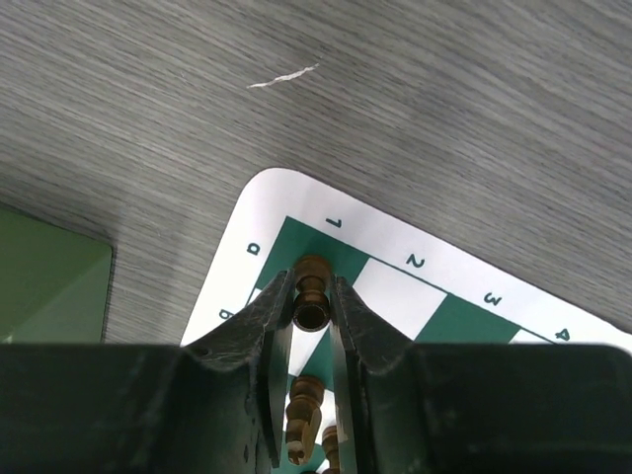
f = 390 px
[request] The green-and-white checked board @ [433, 290] is on the left or the right of the end effector?
[reply] right
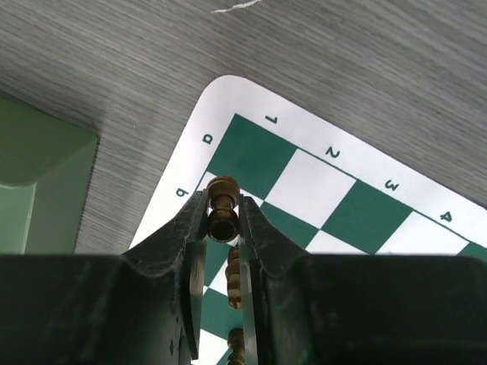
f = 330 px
[request] The green-and-white checked board @ [333, 192] is on the left or the right of the end effector?
[reply] right
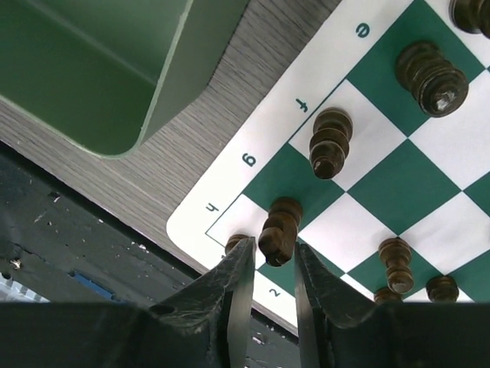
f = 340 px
[request] The chess board @ [435, 183] is on the left or the right of the end effector?
[reply] right
